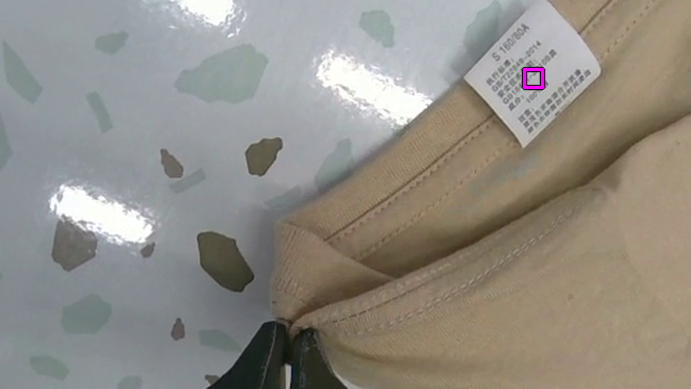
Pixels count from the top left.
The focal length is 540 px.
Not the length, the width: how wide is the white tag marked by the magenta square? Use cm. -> It's about 3.3cm across.
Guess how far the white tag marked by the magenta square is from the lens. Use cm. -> The camera is 15.5cm from the white tag marked by the magenta square.
